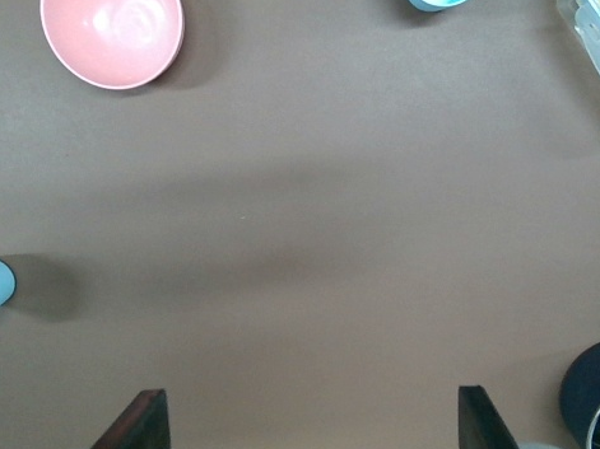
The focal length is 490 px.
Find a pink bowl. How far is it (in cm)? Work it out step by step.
Location: (111, 12)
Edge pixels: (41, 13), (182, 13)
Size in pixels = 182 - 41 = 141 px
Physical size ≈ 13.0 cm
Distance from the camera = focal length × physical size / size in pixels = 490 × 13.0 / 141 = 45.2 cm
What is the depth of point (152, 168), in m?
0.545
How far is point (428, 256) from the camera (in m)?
0.563
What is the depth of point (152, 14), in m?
0.500
